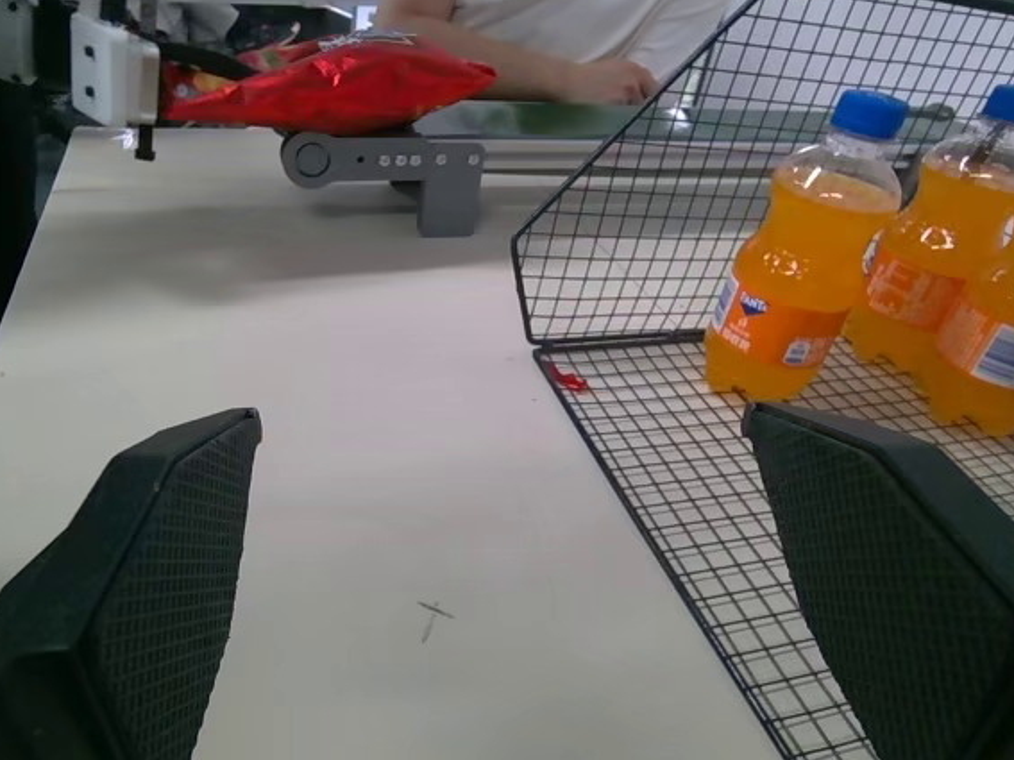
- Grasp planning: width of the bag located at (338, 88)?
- 6.0 cm
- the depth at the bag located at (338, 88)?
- 44.5 cm
